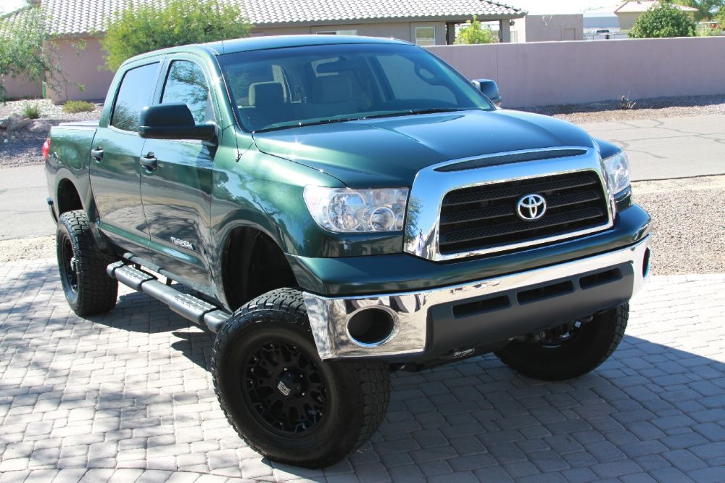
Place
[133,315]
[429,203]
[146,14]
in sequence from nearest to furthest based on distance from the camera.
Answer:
1. [429,203]
2. [133,315]
3. [146,14]

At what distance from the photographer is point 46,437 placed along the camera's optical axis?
15.1ft

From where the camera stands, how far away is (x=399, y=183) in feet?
12.0

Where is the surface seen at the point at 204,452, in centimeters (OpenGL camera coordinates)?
(-82, -110, -435)

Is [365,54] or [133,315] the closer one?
[365,54]

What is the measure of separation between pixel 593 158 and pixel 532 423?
149cm

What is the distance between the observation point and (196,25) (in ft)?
79.8

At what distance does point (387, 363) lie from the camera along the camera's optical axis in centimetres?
380

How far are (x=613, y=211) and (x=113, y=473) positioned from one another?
2795 millimetres

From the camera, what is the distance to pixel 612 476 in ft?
12.8

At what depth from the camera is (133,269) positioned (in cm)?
596

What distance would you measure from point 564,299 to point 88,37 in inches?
1337

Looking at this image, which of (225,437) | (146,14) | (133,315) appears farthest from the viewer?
(146,14)

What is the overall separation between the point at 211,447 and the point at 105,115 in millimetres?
3028

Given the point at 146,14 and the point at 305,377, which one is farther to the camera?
the point at 146,14

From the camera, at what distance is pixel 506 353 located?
207 inches

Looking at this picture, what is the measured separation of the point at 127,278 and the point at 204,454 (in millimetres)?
1844

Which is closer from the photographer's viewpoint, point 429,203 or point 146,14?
point 429,203

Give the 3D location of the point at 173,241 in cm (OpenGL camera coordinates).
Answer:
(-116, 0, -512)

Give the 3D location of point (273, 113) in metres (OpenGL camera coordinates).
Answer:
(-0.49, 0.71, -4.65)

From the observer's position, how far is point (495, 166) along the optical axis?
12.3 feet

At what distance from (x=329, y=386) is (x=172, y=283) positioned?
3709 mm

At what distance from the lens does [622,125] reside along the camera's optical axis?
61.7 feet
